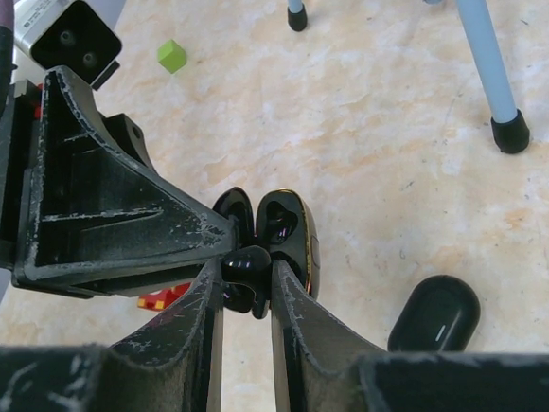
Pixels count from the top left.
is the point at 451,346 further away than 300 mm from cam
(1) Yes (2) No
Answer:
2
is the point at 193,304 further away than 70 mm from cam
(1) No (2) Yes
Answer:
2
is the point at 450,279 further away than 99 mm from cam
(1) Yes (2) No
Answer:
1
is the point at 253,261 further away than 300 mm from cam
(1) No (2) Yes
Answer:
1
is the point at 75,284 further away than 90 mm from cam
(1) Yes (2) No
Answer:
1
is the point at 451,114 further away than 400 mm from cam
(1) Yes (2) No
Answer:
2
